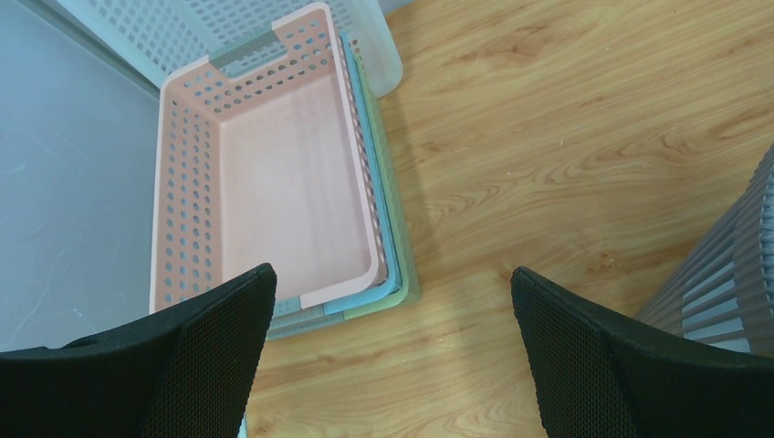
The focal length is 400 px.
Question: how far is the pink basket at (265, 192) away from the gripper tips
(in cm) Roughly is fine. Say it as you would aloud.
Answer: thirty-three centimetres

